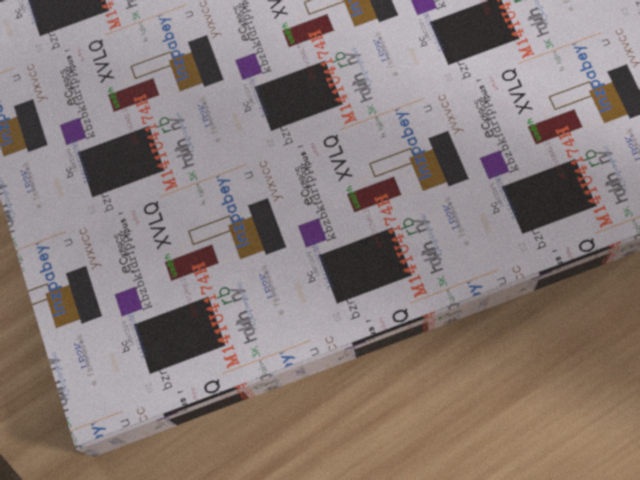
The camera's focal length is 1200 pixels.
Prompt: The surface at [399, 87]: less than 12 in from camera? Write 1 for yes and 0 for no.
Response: 0

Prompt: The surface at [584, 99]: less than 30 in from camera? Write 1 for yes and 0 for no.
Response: 1

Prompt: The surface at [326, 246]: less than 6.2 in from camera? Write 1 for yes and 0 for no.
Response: 0

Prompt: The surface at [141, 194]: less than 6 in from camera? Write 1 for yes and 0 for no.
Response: 0

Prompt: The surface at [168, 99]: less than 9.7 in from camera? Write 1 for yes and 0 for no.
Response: 0

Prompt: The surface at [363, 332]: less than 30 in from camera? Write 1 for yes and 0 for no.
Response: 1

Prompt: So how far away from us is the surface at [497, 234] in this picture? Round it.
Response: ~14 in

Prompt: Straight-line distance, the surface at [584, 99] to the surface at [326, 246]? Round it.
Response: ~4 in

